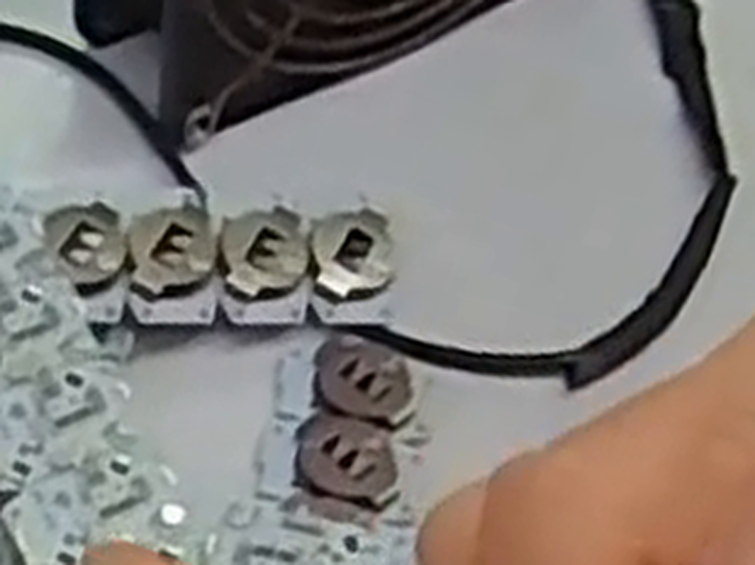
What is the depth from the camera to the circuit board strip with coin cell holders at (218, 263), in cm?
36.6
